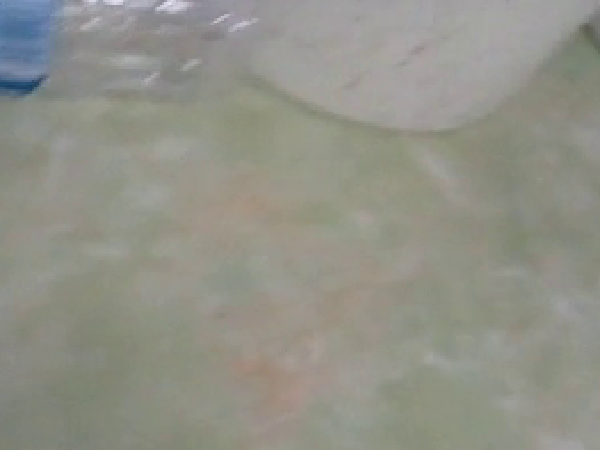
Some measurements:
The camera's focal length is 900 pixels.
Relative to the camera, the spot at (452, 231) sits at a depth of 14.8in.
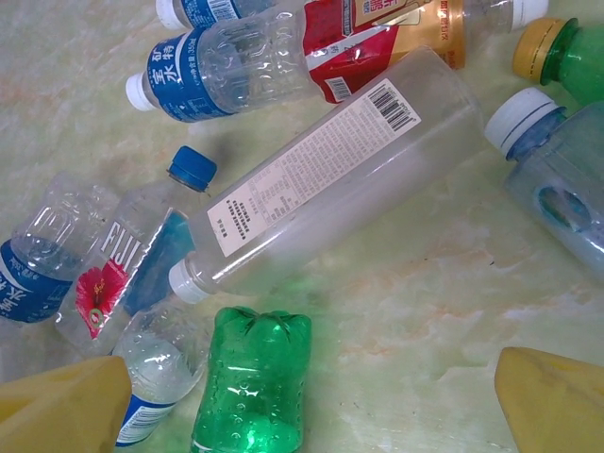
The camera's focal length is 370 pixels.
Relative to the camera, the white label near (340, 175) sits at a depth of 7.4in.
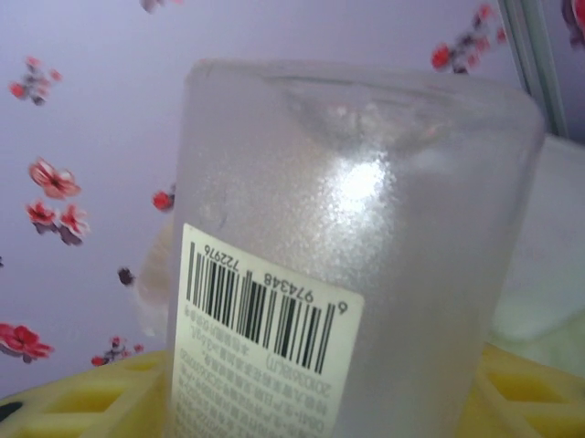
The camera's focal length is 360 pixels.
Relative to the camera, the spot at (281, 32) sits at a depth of 18.7in.
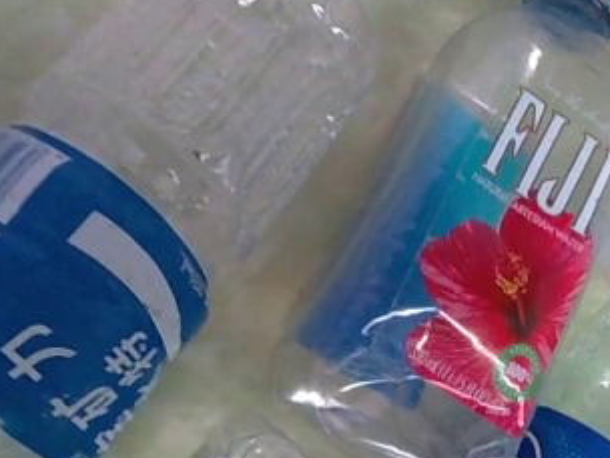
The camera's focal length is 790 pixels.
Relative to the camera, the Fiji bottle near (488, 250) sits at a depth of 7.1in.
